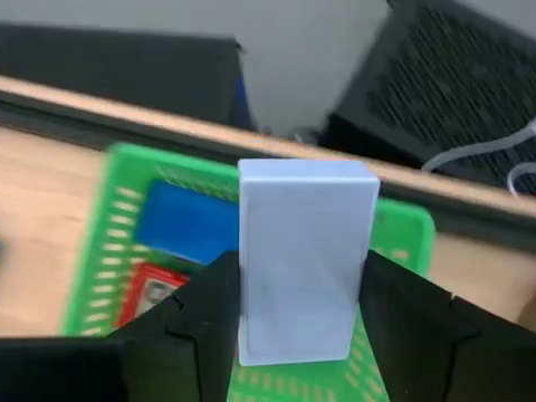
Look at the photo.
The blue block at column 188, row 222 is the goal; which way does the white power adapter at column 307, row 202 move relative to the camera: farther or closer?
=> farther
For reaching the basket at column 344, row 380, does the blue block at column 188, row 222 go up or down in the picture?
=> down
Is the white power adapter at column 307, row 202 broader than 15 millimeters? Return a boolean.
=> true
With respect to the basket at column 344, row 380, does the white power adapter at column 307, row 202 appear down or up in the frame?
=> up
Does sliding the basket at column 344, row 380 across to the white power adapter at column 307, row 202 bring it closer to the camera or take it farther from the camera?
=> closer
